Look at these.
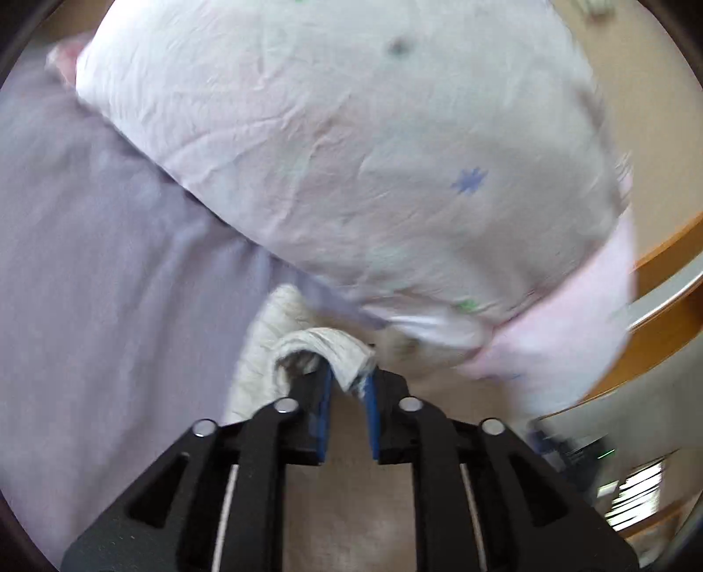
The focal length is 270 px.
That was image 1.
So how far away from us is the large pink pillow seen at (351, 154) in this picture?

The large pink pillow seen at (351, 154) sits about 0.119 m away.

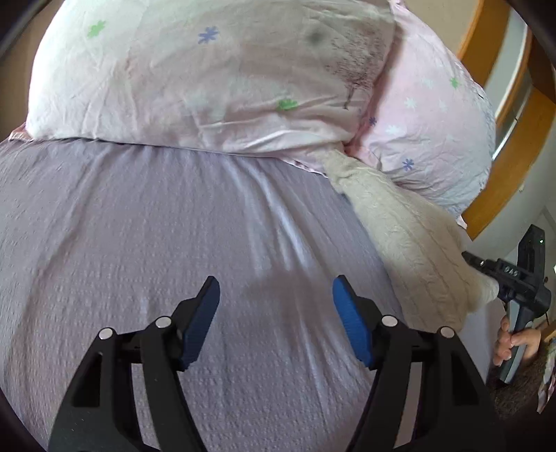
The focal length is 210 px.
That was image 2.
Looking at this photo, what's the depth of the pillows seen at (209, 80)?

Close to 0.157 m.

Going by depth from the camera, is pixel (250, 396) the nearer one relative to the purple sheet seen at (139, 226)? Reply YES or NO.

YES

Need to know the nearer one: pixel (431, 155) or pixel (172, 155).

Pixel (172, 155) is closer to the camera.

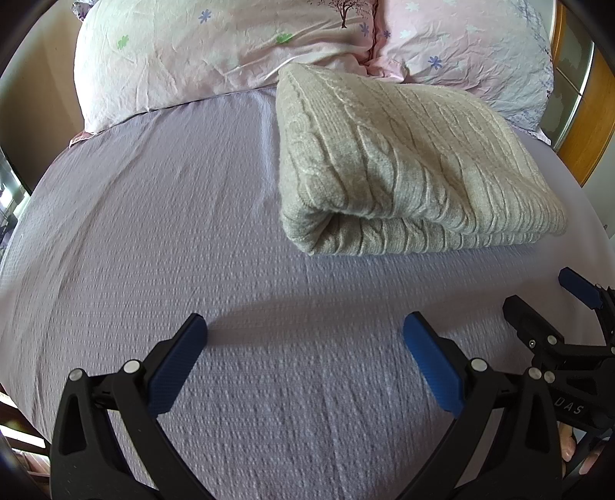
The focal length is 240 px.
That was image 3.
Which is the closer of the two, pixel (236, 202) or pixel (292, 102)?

Pixel (292, 102), it seems.

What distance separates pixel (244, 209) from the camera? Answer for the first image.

Pixel (244, 209) sits about 0.133 m away.

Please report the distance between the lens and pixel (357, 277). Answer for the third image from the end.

The depth is 0.163 m.

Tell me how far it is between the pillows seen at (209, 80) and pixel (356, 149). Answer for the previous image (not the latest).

Roughly 0.238 m.

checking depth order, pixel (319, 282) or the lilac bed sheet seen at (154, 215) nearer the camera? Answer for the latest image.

Pixel (319, 282) is closer to the camera.

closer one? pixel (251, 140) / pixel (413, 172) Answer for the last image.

Pixel (413, 172) is in front.

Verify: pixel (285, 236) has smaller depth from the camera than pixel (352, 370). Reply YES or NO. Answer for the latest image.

NO

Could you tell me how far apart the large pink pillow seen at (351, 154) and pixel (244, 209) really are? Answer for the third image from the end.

I get 0.063 m.

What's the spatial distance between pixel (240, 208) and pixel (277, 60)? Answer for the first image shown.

Estimated: 0.079 m.

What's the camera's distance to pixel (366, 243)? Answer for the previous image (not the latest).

About 0.220 m.

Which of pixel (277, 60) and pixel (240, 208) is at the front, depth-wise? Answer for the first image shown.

It looks like pixel (277, 60) is nearer.

